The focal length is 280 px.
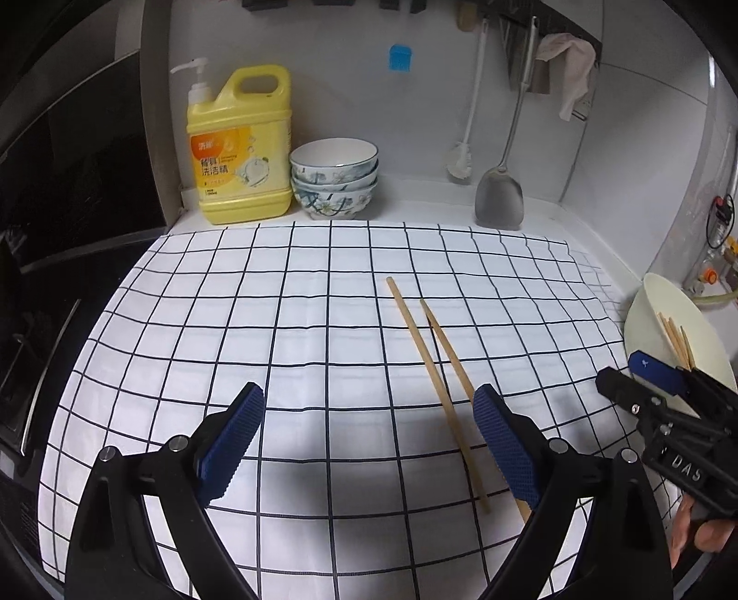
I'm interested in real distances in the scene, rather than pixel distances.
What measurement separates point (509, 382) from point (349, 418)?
0.464 ft

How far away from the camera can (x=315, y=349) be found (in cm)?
23.0

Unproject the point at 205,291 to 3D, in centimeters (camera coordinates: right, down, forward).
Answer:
(-17.3, -1.9, 26.4)

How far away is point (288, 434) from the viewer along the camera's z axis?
177 mm

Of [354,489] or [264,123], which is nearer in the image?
[354,489]

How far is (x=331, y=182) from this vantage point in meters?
0.314

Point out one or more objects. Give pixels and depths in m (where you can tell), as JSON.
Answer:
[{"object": "metal spatula", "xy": [501, 194], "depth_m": 0.377}, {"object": "cream holder", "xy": [646, 305]}, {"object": "yellow detergent jug", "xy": [240, 153], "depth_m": 0.291}, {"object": "dark stove", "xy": [46, 315]}, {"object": "checked cloth", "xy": [286, 323], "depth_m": 0.246}, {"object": "white brush", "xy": [461, 162], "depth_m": 0.408}]

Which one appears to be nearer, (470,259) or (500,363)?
(500,363)

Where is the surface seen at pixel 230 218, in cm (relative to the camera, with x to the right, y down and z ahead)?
(-19.6, -12.8, 35.3)

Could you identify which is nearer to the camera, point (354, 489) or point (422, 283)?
point (354, 489)

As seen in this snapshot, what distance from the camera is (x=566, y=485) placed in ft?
0.160

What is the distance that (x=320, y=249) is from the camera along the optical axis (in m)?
0.321

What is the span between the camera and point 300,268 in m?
0.300

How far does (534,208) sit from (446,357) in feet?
1.495

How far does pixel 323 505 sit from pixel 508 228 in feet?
1.457

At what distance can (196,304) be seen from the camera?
0.250m

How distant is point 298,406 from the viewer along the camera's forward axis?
0.631ft

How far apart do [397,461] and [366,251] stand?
0.231m
